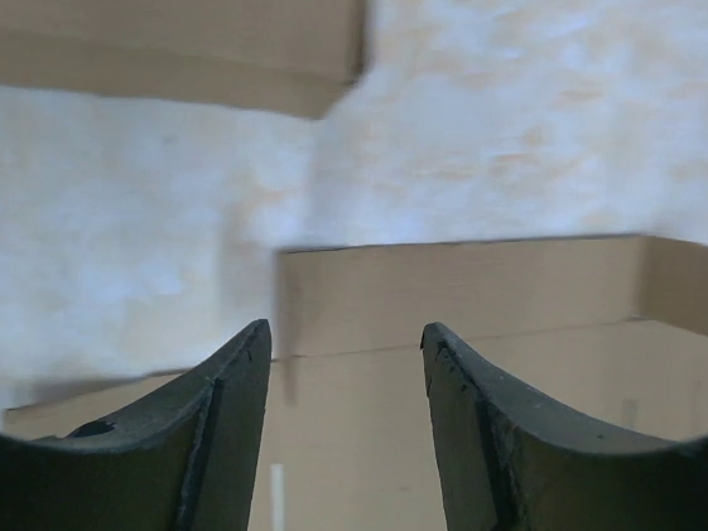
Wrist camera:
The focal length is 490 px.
Query: Please tell me the depth of the spot at (x=300, y=323) as seen from the camera. Give it in mm. A rough figure will do.
Result: 265
Query: The spot at (x=451, y=351) — depth? Give it in mm. A rough figure will do.
Result: 120
Query: Depth to the spot at (x=668, y=295), please. Give it in mm. A rough figure will do.
Result: 332
Query: How far is the spot at (x=451, y=351) from the spot at (x=627, y=40)? Give it in mm. A rough figure will do.
Result: 283
Query: Tell me how far into the scene the spot at (x=364, y=43) sits, measured from the camera. Give it in mm. A rough figure will do.
Result: 190
Query: what is the distance from camera to the spot at (x=505, y=348) minus the distance to the spot at (x=346, y=5)
Give it in mm. A rough figure will do.
Result: 126
Query: Checking: how far is the spot at (x=627, y=40) from my camera right now? Give it in mm. A rough figure will do.
Result: 303
